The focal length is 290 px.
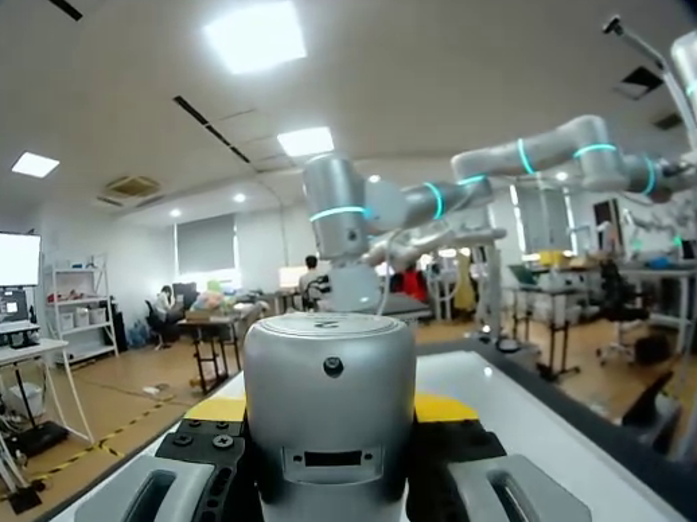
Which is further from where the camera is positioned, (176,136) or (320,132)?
(320,132)

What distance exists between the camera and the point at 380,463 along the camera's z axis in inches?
2.53

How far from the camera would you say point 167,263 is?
494.2cm

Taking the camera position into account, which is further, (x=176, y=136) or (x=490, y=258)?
(x=176, y=136)

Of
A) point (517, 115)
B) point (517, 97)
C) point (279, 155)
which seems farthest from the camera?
point (279, 155)

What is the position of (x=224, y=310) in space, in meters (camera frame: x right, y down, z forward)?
(-1.011, 0.396, 2.145)

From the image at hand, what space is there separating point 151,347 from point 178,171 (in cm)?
301.6

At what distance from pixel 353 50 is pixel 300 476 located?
7.817ft

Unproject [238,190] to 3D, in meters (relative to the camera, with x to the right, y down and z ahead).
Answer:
(-1.755, -1.154, 4.269)

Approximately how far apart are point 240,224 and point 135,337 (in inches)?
113.39

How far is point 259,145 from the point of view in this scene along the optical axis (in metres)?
3.17

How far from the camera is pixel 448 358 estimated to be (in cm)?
64.3

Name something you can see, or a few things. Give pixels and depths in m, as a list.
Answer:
- probe [330, 384]: 0.065 m

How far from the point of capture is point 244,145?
307.1 cm

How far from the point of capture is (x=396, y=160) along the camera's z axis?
156.76 inches

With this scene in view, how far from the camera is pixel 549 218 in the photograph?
3905 millimetres

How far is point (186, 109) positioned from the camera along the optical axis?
204.0 cm

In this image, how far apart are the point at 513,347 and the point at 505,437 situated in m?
1.86
